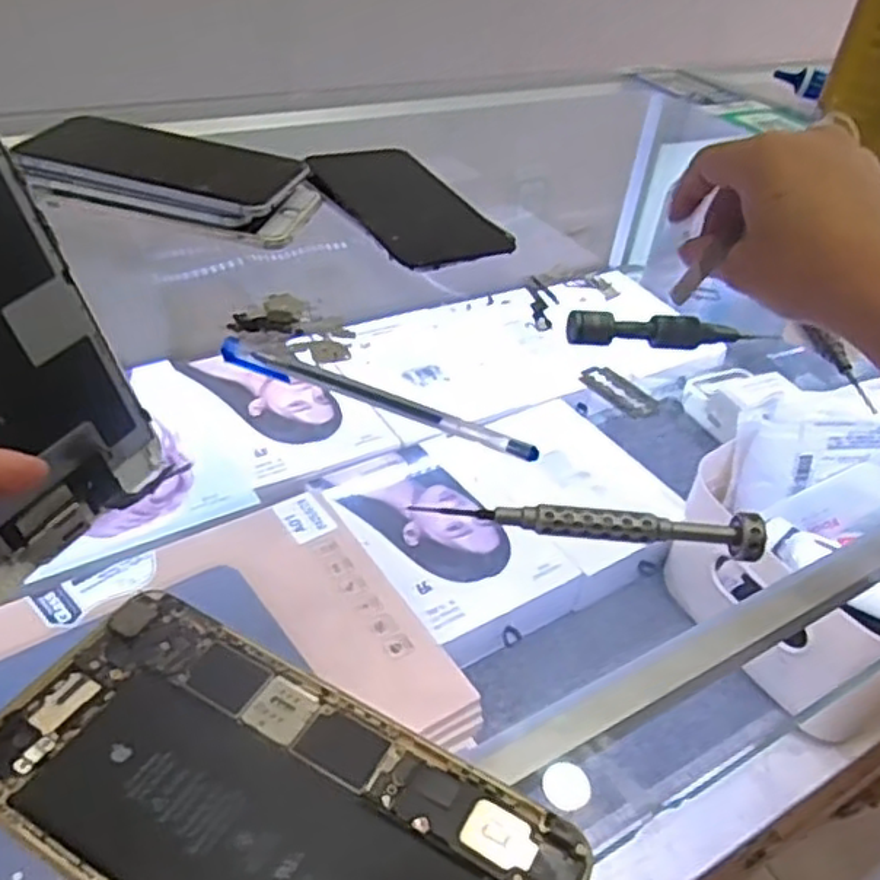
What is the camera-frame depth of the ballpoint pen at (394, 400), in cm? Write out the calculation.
Opposite edges: (221, 346), (538, 455)
Actual size across the view ~ 14.6 cm
Apparent size = sqrt((538 - 221)**2 + (455 - 346)**2) = 335 px
Focal length ~ 830 px
Depth = focal length * actual size / apparent size = 830 * 14.6 / 335 = 36.2 cm
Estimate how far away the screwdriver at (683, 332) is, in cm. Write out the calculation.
Opposite edges: (566, 328), (778, 337)
Actual size across the view ~ 10.8 cm
Apparent size = sqrt((778 - 566)**2 + (337 - 328)**2) = 212 px
Depth = focal length * actual size / apparent size = 830 * 10.8 / 212 = 42.3 cm
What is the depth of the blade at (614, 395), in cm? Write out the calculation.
Opposite edges: (585, 369), (653, 414)
Actual size across the view ~ 3.9 cm
Apparent size = sqrt((653 - 585)**2 + (414 - 369)**2) = 82 px
Depth = focal length * actual size / apparent size = 830 * 3.9 / 82 = 39.5 cm
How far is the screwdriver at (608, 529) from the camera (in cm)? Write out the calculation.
Opposite edges: (408, 510), (765, 524)
Actual size across the view ~ 13.1 cm
Apparent size = sqrt((765 - 408)**2 + (524 - 510)**2) = 357 px
Depth = focal length * actual size / apparent size = 830 * 13.1 / 357 = 30.5 cm
